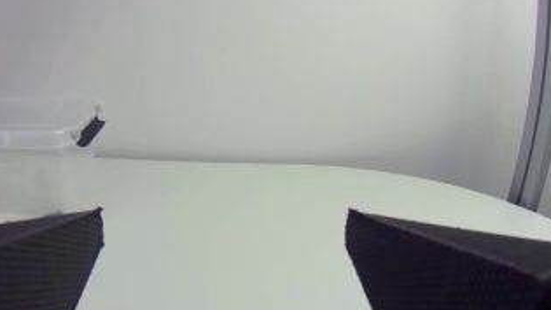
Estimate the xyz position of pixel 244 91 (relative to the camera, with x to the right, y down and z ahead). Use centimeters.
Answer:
(-6.2, -12.5, 78.2)

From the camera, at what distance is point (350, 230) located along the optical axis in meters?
0.108

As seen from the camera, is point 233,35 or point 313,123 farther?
point 313,123

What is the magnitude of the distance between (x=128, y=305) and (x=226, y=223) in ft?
0.711

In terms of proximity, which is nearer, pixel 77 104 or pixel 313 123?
pixel 77 104

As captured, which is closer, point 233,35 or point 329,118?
point 233,35

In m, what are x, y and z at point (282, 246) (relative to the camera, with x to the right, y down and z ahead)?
(0.011, 0.122, 0.523)

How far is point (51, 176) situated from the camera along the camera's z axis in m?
0.370

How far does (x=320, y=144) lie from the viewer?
83.6 centimetres

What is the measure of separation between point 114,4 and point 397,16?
1.878 ft

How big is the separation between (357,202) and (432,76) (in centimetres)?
35.3

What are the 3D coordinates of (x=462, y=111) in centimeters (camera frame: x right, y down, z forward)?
(43.4, -9.1, 84.4)

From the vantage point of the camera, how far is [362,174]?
2.571ft

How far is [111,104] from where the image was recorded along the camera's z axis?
76.2cm

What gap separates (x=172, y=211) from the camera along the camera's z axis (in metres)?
0.590

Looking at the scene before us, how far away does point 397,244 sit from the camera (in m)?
0.083

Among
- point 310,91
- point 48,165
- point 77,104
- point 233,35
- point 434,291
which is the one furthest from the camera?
point 310,91

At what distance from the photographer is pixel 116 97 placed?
0.758m

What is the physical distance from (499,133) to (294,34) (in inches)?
22.29

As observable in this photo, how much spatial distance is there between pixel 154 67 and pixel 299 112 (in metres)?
0.306

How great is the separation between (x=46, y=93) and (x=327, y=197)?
0.610 metres

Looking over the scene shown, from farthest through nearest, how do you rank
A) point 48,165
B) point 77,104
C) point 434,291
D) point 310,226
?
point 310,226 → point 77,104 → point 48,165 → point 434,291

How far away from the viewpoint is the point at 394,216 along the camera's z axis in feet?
2.026
